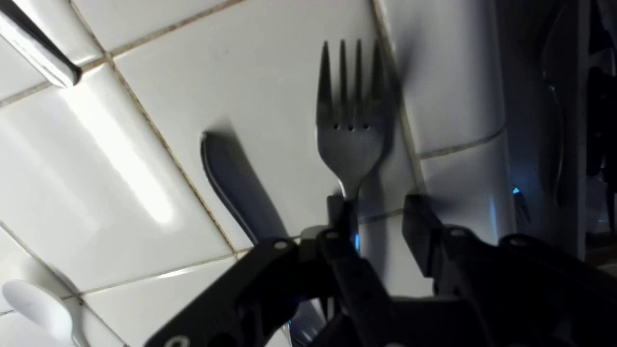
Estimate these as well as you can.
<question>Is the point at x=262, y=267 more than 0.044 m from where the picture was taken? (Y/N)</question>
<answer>Y.</answer>
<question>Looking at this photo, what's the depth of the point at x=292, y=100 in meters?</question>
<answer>0.145 m.</answer>
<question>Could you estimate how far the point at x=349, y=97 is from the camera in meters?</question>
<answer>0.142 m.</answer>
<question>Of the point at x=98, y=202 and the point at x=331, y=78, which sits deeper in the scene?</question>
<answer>The point at x=98, y=202.</answer>
